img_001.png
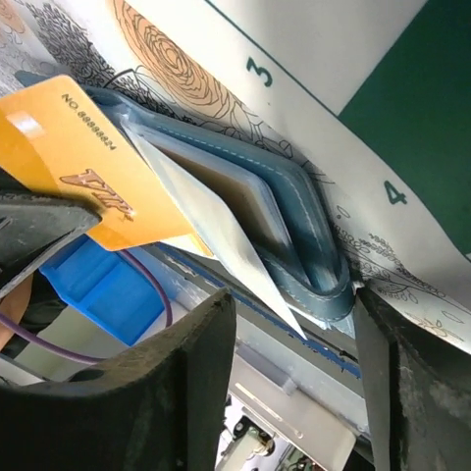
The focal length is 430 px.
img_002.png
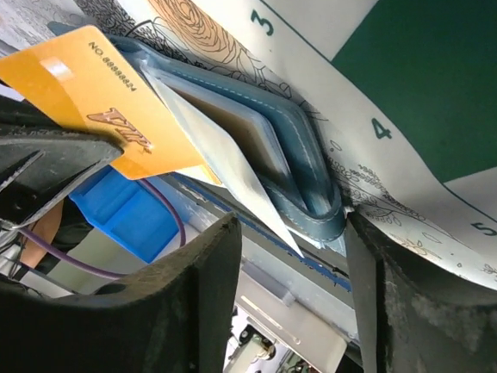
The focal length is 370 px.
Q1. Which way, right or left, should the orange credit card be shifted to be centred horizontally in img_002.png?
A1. right

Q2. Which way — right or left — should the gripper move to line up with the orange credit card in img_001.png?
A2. left

